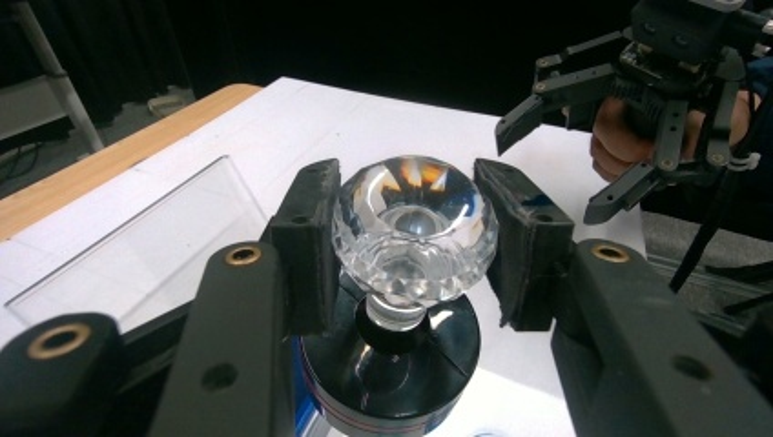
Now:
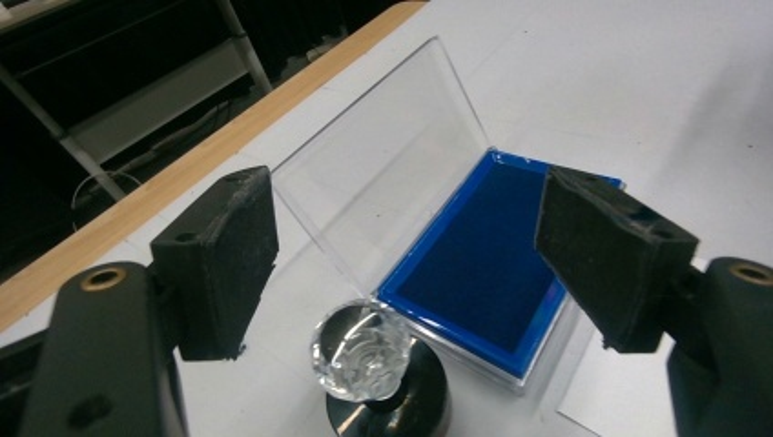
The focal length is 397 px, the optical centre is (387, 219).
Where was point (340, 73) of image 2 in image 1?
[157, 154]
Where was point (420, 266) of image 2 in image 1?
hidden
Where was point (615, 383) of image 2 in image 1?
out of view
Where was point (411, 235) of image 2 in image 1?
hidden
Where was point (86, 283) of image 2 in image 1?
on the gripper
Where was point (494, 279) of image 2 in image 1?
hidden
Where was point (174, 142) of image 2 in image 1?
out of view
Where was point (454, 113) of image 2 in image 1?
[249, 220]
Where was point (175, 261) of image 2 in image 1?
on the gripper
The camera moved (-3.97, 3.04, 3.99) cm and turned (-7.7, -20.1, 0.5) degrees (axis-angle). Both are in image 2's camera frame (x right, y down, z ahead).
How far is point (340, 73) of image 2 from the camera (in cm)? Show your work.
In image 1: (157, 154)
Lens distortion: small
With the camera's turn undone = (157, 154) rotated by (7.7, 20.1, -0.5) degrees = (313, 110)
Disparity in y = 110 − 73 = 37 px
Pixels from centre = 110 − 219 = -109 px
Depth = (focal length × move down − pixels from centre × move ahead) / disparity = (397 × 3.04 − (-109) × 3.99) / 37 = (1206.88 − (-434.91)) / 37 = 1641.79 / 37 = 44.4 cm
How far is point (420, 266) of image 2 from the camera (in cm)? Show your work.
In image 1: hidden, so can't triangulate
Estimated depth ≈ 21.8 cm
